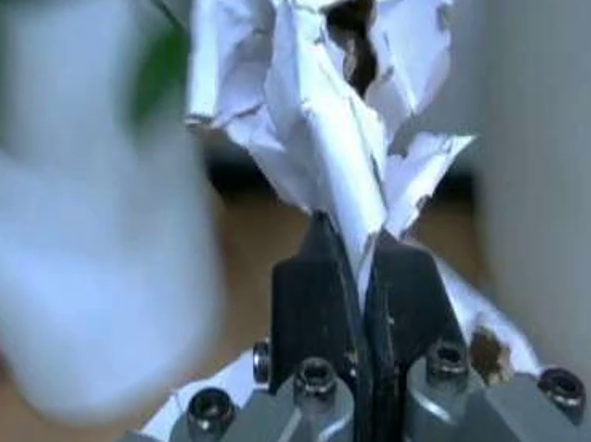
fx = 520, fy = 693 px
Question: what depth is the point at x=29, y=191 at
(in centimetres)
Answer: 59.5 centimetres.

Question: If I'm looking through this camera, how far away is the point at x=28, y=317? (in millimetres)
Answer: 674 millimetres, roughly.

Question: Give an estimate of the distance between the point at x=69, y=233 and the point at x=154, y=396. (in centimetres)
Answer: Around 20.7 centimetres.

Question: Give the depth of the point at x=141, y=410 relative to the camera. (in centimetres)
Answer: Approximately 69.3 centimetres.

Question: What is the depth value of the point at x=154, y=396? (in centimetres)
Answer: 71.0 centimetres, roughly.

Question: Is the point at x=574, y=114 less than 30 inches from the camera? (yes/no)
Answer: yes

